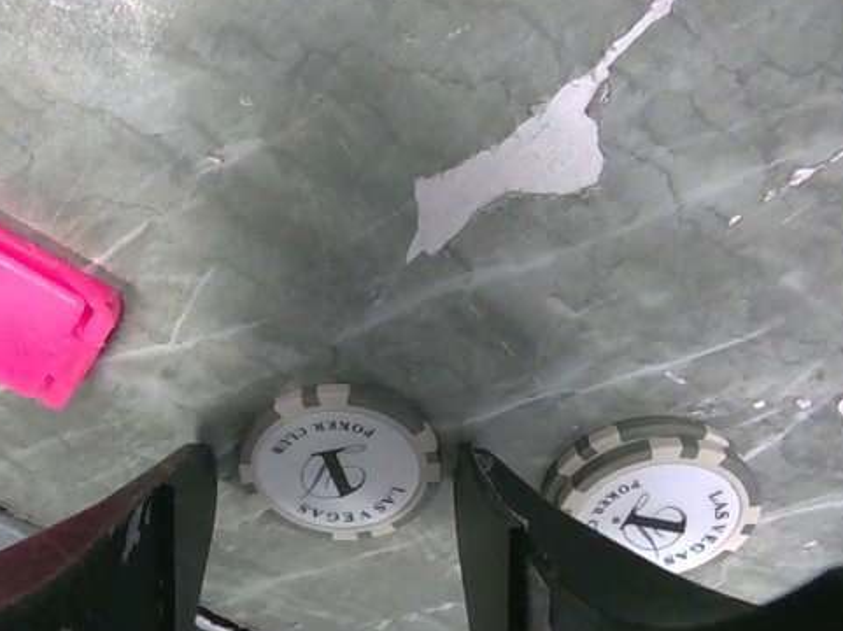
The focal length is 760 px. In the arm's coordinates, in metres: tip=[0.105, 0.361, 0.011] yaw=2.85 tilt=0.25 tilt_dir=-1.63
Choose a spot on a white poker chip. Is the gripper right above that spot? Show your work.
White poker chip: at (337, 461)
Where the gripper would land: (334, 461)
Offset right in the image ≈ 0.000 m
Offset up in the image ≈ 0.001 m
Image right, in the arm's axes = (cos(yaw), sin(yaw)) = (cos(2.85), sin(2.85)) = (-0.958, 0.287)
Image up, in the arm's axes = (-sin(yaw), cos(yaw)) = (-0.287, -0.958)
Move = offset right * image right + offset up * image up = 0.000 * (-0.958, 0.287) + 0.001 * (-0.287, -0.958) = (0.000, -0.001) m
Goal = tip + move = (0.105, 0.361) + (0.000, -0.001) = (0.105, 0.360) m
Length of the move = sqrt(0.000^2 + (-0.001)^2) = 0.001 m
Lined up (within 0.02 m)? 0.001 < 0.02, so yes
